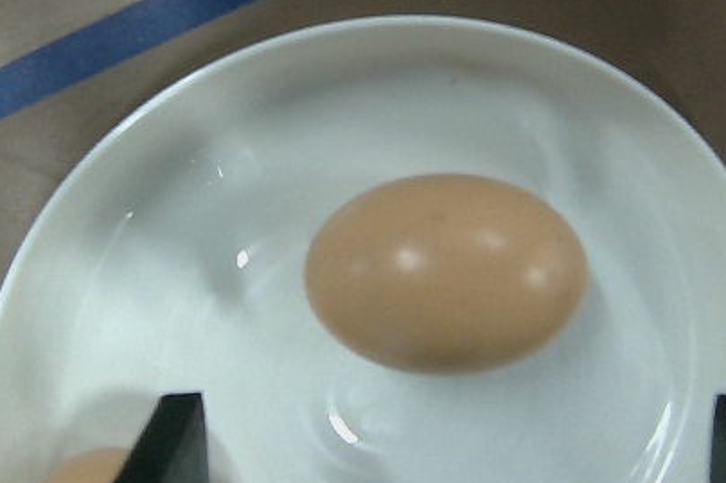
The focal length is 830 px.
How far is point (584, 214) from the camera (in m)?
0.20
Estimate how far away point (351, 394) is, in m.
0.21
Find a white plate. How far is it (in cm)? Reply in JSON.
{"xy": [556, 464], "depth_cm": 21.9}
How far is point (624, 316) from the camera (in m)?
0.21
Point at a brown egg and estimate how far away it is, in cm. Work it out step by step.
Location: (441, 272)
Opposite edges: (306, 272), (586, 272)
Size in pixels = 586 - 306 = 280 px
Physical size ≈ 6.9 cm
Distance from the camera = focal length · physical size / size in pixels = 830 · 6.9 / 280 = 20.5 cm
